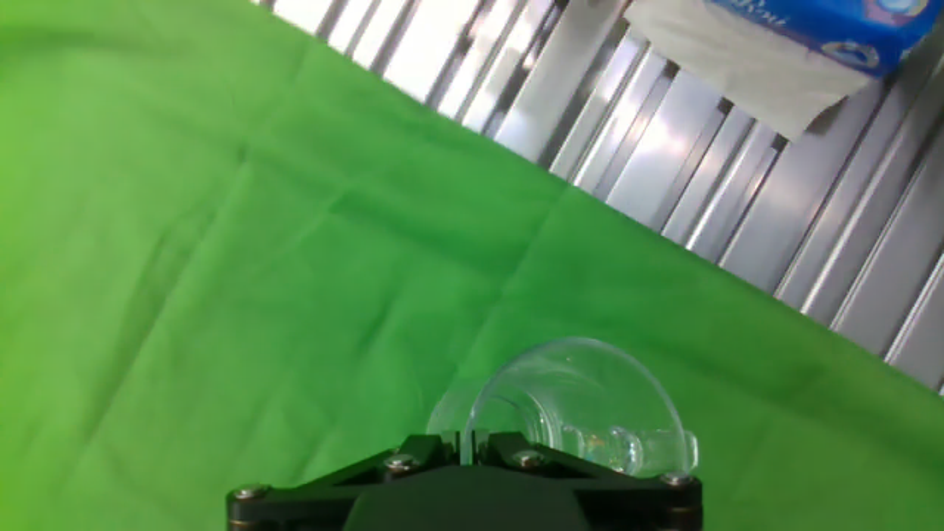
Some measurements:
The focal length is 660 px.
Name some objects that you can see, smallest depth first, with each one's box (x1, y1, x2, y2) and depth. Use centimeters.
- white tissue: [625, 0, 873, 140], 39.5 cm
- green cloth: [0, 0, 944, 531], 41.0 cm

